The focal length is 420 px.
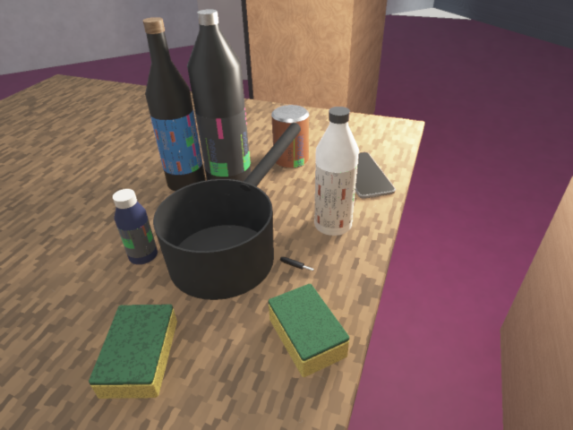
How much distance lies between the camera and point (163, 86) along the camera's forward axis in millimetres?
687

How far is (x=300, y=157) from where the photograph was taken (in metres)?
0.848

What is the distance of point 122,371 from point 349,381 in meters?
0.261

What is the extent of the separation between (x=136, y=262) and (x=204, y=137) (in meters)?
0.244

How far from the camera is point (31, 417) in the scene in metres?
0.468

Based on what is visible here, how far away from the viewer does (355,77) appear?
1862 millimetres

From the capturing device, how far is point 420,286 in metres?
1.493

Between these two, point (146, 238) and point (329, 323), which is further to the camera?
point (146, 238)

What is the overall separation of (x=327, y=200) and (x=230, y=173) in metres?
0.210

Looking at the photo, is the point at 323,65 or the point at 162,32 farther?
the point at 323,65

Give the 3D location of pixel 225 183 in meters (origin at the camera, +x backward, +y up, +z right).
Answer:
(-0.667, 0.051, -0.098)

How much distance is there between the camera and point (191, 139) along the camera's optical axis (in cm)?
75.5

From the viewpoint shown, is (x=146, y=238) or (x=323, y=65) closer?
(x=146, y=238)

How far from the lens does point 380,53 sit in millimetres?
2373

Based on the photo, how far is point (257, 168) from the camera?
26.64 inches

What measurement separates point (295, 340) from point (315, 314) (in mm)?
45

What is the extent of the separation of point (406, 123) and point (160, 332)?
0.762 meters

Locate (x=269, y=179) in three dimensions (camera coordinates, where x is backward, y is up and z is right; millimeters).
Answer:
(-834, 71, -33)

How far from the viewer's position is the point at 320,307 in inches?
20.78

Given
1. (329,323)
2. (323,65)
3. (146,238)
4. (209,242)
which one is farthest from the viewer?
(323,65)

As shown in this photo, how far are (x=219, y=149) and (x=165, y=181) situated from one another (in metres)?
0.168

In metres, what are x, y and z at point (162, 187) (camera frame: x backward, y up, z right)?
(-0.821, 0.054, -0.244)

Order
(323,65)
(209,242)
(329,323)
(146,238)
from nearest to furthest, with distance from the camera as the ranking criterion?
(329,323) → (146,238) → (209,242) → (323,65)
